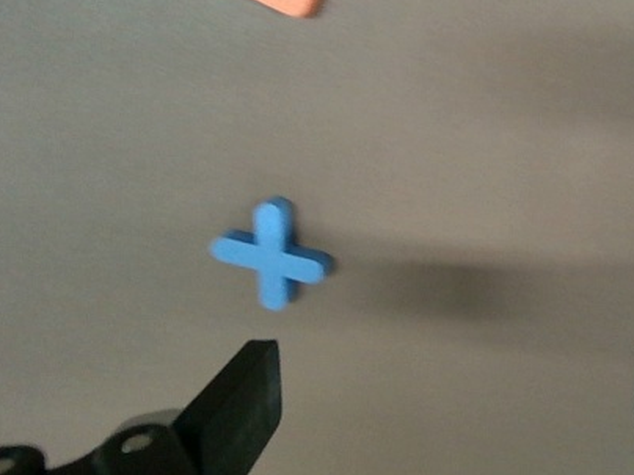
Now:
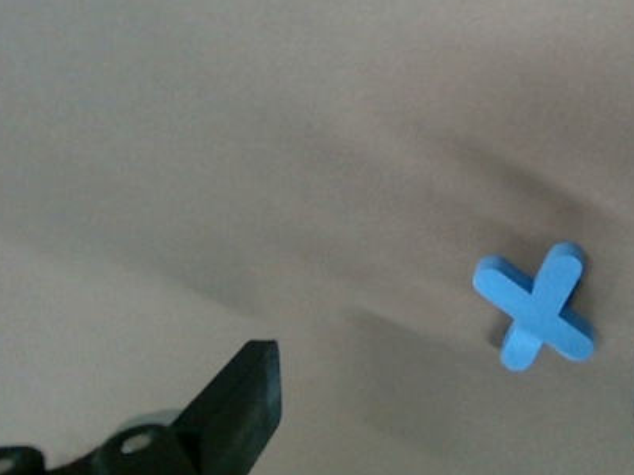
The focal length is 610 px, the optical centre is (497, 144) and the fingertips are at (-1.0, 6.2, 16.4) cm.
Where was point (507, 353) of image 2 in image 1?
[264, 297]
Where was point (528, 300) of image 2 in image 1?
[257, 250]
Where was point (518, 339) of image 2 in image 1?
[266, 283]
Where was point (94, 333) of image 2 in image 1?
out of view
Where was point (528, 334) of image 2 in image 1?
[267, 276]
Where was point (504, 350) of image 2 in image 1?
[261, 296]
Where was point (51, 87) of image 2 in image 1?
out of view
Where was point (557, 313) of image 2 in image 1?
[282, 250]
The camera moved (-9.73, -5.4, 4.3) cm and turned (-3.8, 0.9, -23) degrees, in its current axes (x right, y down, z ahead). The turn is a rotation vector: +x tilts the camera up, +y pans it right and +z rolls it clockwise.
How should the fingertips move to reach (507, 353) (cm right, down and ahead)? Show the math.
Match in image 1: (264, 297)
Lens distortion: small
Without the rotation = (264, 297) rotated by (3.8, -0.9, 23) degrees = (222, 152)
Parallax in x = 222 − 507 = -285 px
Pixels from centre = 222 − 497 = -275 px
Depth = (focal length × move right − pixels from centre × move ahead) / parallax = (610 × (-9.73) − (-275) × 4.3) / (-285) = (-5935.3 − (-1182.5)) / (-285) = -4752.8 / (-285) = 16.7 cm
Right of the camera = (x − centre x) × depth / focal length = (507 − 497) × 16.7 / 610 = 0.3 cm
Down from the camera = (y − centre y) × depth / focal length = (353 − 144) × 16.7 / 610 = 5.7 cm
From the fingertips = (right, down, depth) − fingertips = (0.3, 5.7, 16.7) − (-1.0, 6.2, 16.4) = (1.3, -0.5, 0.3) cm
Between the fingers? yes
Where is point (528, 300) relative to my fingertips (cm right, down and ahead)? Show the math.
Match in image 1: (257, 250)
Lens distortion: small
Without the rotation = (257, 250) rotated by (3.8, -0.9, 23) degrees = (233, 106)
Parallax in x = 233 − 528 = -295 px
Pixels from centre = 233 − 497 = -264 px
Depth = (focal length × move right − pixels from centre × move ahead) / parallax = (610 × (-9.73) − (-264) × 4.3) / (-295) = (-5935.3 − (-1135.2)) / (-295) = -4800.1 / (-295) = 16.3 cm
Right of the camera = (x − centre x) × depth / focal length = (528 − 497) × 16.3 / 610 = 0.8 cm
Down from the camera = (y − centre y) × depth / focal length = (300 − 144) × 16.3 / 610 = 4.2 cm
From the fingertips = (right, down, depth) − fingertips = (0.8, 4.2, 16.3) − (-1.0, 6.2, 16.4) = (1.8, -2.0, -0.1) cm
Between the fingers? no
